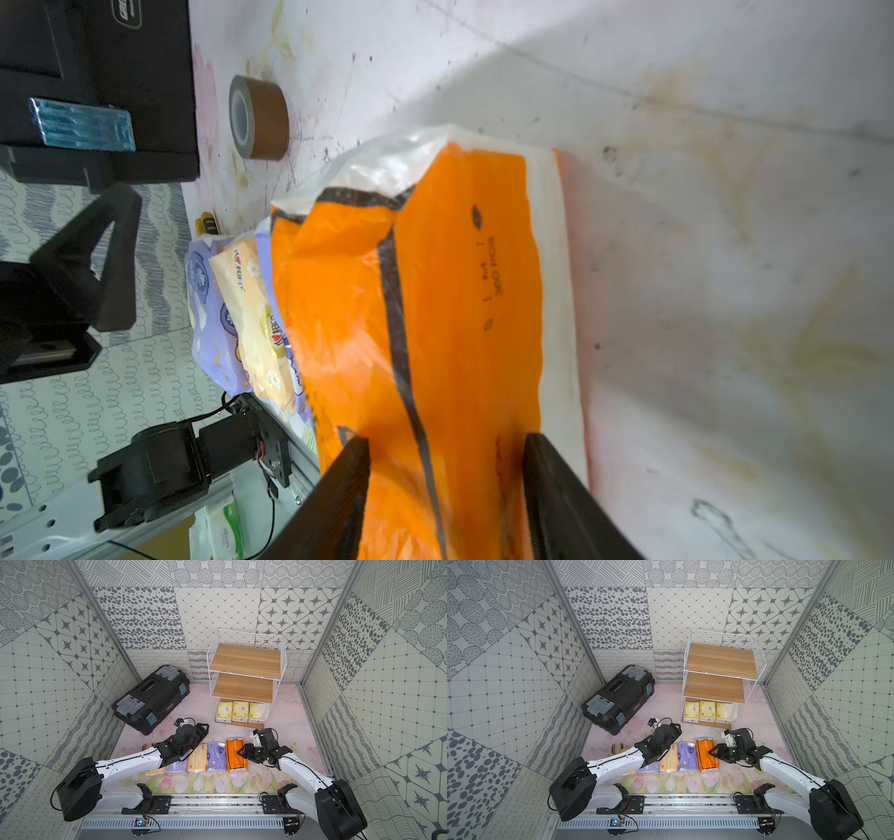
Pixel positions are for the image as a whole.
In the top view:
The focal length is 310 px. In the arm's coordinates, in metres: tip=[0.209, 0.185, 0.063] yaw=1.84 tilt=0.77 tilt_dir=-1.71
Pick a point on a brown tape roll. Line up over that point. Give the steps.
Brown tape roll: at (258, 118)
Where the gripper would land: (444, 452)
Error right in the picture ~ -0.210 m
Error up in the picture ~ 0.130 m
Picture right, in the arm's axes = (cos(yaw), sin(yaw)) = (cos(1.84), sin(1.84)) = (-0.266, 0.964)
Picture up, in the arm's axes = (-sin(yaw), cos(yaw)) = (-0.964, -0.266)
Move = error right * picture right + error up * picture up = -0.210 * (-0.266, 0.964) + 0.130 * (-0.964, -0.266) = (-0.069, -0.237) m
Goal = tip + move = (0.209, 0.185) + (-0.069, -0.237) = (0.140, -0.052) m
Length of the move = sqrt((-0.069)**2 + (-0.237)**2) = 0.247 m
Lined up before moving (within 0.02 m)? 0.247 >= 0.02, so no
